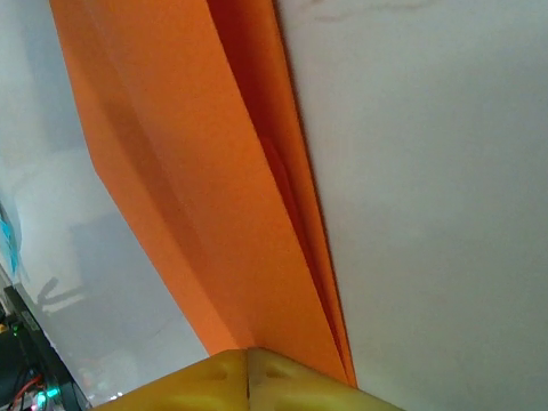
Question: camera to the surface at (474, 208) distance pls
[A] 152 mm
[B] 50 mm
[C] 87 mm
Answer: [B] 50 mm

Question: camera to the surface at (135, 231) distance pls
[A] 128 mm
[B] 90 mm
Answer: [A] 128 mm

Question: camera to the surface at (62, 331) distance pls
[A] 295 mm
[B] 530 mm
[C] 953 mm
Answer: [A] 295 mm

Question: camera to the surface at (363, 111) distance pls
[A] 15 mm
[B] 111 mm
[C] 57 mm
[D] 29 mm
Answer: [C] 57 mm

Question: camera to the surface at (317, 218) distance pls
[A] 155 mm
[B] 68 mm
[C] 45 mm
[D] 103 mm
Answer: [B] 68 mm

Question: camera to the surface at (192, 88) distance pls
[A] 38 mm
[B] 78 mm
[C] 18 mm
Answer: [B] 78 mm

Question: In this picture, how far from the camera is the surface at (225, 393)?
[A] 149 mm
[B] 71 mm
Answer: [B] 71 mm

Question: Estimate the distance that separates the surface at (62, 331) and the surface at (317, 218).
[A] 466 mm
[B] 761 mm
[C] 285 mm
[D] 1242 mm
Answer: [C] 285 mm

